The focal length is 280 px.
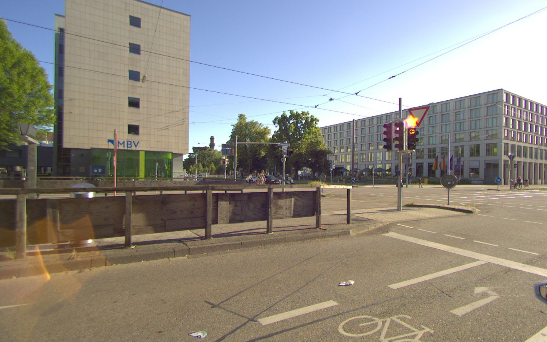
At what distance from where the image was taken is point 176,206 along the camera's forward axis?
17.7ft

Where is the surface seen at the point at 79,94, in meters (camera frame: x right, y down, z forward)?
(-22.86, -8.85, 32.78)

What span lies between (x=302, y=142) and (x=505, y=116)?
54.5 m

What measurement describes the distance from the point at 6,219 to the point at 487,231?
33.1ft

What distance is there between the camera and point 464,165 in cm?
7620

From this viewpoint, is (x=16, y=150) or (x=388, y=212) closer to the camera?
(x=388, y=212)

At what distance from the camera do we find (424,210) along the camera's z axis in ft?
35.2

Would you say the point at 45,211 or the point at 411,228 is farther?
the point at 411,228

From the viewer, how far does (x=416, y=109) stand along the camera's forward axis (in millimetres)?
10792

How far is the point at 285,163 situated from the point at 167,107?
37685mm

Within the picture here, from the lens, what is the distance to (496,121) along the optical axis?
2756 inches

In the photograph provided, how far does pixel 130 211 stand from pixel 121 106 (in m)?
35.3

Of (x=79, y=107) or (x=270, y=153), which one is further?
(x=270, y=153)

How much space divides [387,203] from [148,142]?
32019 millimetres

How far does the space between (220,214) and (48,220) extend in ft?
9.26

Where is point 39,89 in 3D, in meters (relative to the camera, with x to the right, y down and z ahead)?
(-22.89, -7.77, 27.16)

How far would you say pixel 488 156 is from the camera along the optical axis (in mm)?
71472

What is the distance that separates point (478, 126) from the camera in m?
73.4

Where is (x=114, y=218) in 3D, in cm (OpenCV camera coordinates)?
(-281, 76, 489)

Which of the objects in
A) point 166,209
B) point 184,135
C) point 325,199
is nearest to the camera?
point 166,209

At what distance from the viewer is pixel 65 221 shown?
4.49 m

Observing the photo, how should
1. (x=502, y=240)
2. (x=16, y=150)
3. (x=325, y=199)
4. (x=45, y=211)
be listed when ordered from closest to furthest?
(x=45, y=211), (x=502, y=240), (x=325, y=199), (x=16, y=150)

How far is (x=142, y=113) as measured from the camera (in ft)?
119
